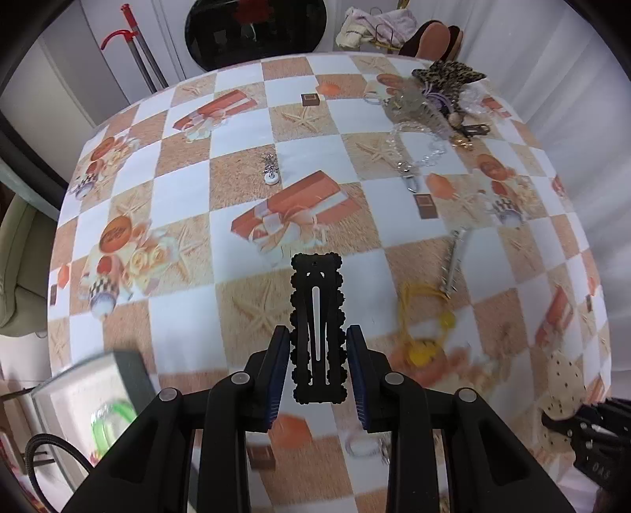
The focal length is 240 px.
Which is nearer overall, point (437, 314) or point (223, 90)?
point (437, 314)

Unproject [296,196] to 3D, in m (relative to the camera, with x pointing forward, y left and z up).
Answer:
(0.197, 0.018, 0.061)

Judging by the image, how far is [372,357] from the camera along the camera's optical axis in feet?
0.290

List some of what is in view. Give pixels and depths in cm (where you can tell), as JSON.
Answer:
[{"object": "black clip", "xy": [318, 327], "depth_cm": 12.4}, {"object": "table", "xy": [244, 189], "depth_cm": 19.8}, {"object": "box", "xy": [98, 390]}, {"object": "yellow tie", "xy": [424, 336]}]

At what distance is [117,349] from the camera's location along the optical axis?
0.155m

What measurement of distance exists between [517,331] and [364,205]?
19.2 cm

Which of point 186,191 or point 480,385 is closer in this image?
point 480,385

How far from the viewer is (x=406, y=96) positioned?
0.211m

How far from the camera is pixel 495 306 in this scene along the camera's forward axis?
17.6cm

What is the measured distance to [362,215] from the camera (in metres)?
0.194

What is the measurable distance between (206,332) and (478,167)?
0.321 meters

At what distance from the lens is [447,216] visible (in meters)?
0.198

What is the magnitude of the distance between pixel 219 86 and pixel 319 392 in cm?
36.0

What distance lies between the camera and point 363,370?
80mm

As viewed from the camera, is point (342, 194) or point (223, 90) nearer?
point (342, 194)

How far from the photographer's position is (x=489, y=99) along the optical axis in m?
0.273

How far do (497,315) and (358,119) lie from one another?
0.243 metres

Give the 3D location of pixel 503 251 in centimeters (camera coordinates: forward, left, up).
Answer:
(19.1, -18.5, 1.8)
